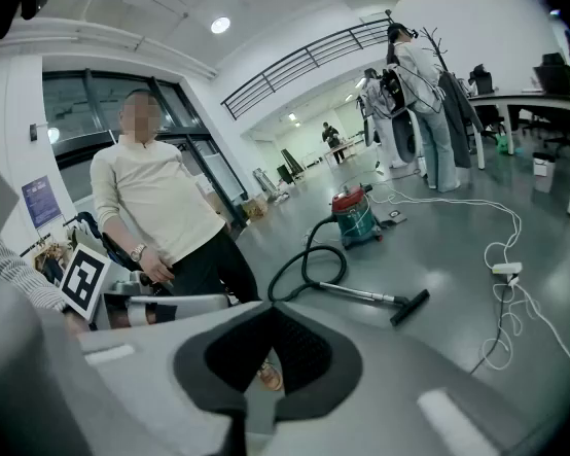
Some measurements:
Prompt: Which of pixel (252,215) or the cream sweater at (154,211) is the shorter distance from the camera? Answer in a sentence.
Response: Out of pixel (252,215) and the cream sweater at (154,211), closest to the camera is the cream sweater at (154,211).

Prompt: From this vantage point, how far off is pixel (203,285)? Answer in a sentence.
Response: From where the picture was taken, pixel (203,285) is about 2.0 feet away.

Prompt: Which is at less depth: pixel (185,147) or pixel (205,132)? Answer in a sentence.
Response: Of pixel (185,147) and pixel (205,132), the shallower in depth is pixel (185,147).

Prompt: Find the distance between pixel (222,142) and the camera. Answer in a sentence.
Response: Pixel (222,142) sits 11.8 feet from the camera.

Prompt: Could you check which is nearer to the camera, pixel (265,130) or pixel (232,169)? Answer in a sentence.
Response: The nearer to the camera, of pixel (265,130) and pixel (232,169), is pixel (232,169).

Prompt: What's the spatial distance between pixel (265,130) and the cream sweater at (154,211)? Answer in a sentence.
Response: A string stretched from pixel (265,130) to the cream sweater at (154,211) would measure 20.3 feet.

